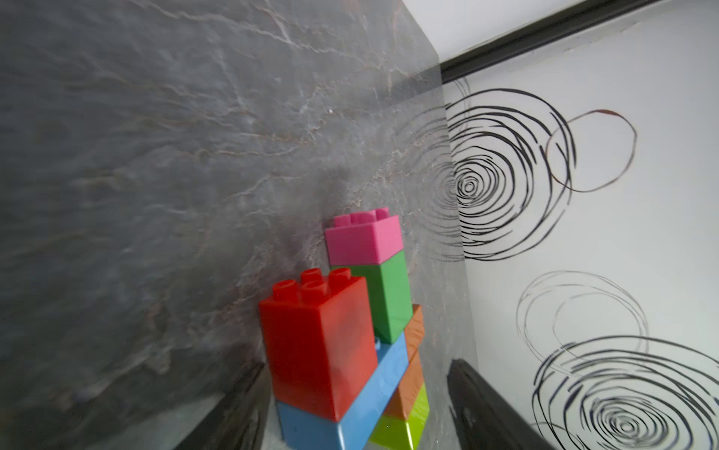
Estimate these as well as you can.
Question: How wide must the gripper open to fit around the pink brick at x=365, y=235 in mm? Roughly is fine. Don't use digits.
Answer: twenty-five millimetres

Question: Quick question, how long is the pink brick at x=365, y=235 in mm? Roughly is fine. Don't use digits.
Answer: forty millimetres

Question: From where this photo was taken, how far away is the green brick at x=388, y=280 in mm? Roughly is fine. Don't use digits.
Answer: one hundred twenty-two millimetres

